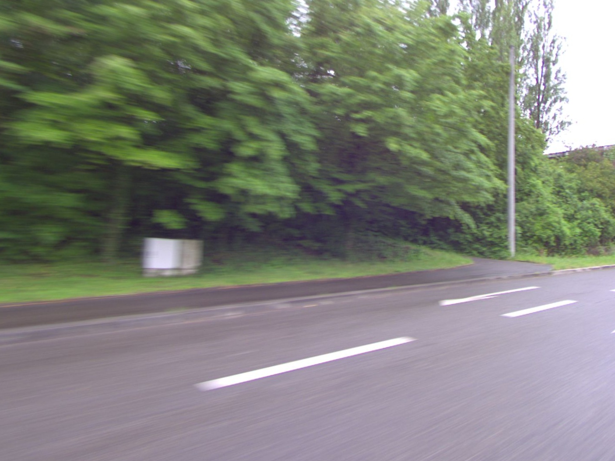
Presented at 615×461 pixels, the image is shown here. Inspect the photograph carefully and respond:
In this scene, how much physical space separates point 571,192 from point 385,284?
20.9 meters

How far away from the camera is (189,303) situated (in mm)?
7919

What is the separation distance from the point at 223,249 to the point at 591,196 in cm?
2368

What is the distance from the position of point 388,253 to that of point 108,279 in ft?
37.8

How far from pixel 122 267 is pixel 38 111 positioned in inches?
177

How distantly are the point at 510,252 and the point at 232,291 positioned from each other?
58.3 ft

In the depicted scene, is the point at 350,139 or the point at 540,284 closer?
the point at 540,284

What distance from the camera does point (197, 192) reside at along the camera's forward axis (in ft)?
38.1

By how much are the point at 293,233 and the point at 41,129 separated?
949 centimetres

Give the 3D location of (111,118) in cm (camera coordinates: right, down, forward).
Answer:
(-459, -254, 1054)

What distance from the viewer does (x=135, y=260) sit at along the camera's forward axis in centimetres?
1252

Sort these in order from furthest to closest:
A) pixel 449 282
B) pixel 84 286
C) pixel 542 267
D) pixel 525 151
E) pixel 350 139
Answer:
pixel 525 151, pixel 542 267, pixel 350 139, pixel 449 282, pixel 84 286

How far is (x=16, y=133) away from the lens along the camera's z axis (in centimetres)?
851

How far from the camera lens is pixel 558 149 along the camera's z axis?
36.1m

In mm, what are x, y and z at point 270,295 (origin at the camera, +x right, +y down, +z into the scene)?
(-777, 1336, 9357)

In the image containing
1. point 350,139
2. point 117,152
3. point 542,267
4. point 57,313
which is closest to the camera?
point 57,313

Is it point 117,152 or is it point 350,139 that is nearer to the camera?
point 117,152

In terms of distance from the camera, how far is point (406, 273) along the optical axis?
1422 cm

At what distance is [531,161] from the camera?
2565 centimetres

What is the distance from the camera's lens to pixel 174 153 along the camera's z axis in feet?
35.5

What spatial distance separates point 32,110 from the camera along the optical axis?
921 cm

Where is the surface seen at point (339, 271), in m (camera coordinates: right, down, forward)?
(1.03, 1.25, 13.55)

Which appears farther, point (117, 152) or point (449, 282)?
point (449, 282)
